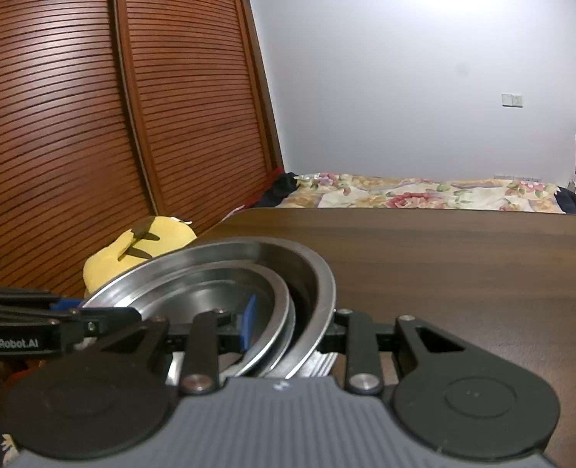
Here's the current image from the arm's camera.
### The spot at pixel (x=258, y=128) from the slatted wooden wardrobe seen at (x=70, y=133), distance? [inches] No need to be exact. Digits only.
36

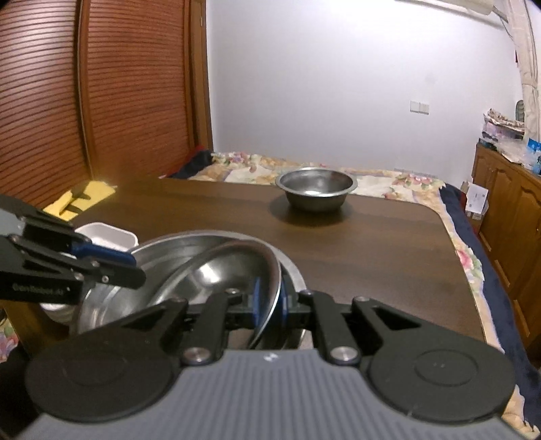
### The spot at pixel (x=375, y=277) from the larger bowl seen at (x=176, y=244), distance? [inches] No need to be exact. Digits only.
8

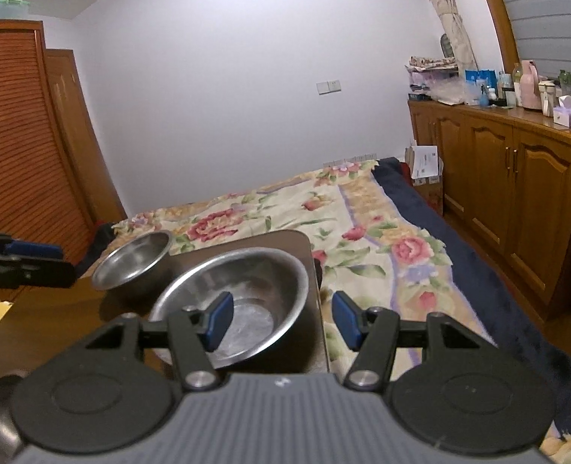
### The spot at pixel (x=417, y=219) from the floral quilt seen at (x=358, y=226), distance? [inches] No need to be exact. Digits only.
8

